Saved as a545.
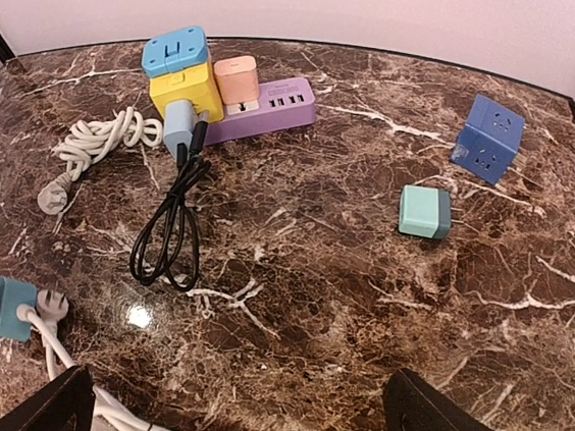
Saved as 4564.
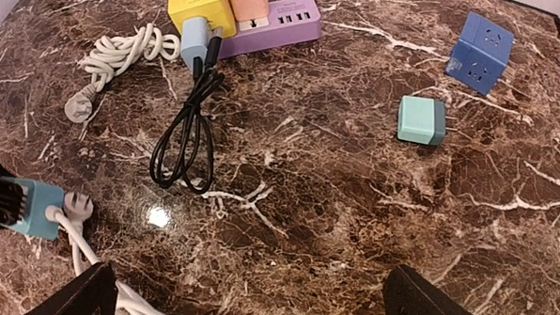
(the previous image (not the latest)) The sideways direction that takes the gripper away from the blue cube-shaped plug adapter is right.
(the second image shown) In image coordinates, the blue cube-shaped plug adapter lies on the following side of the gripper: left.
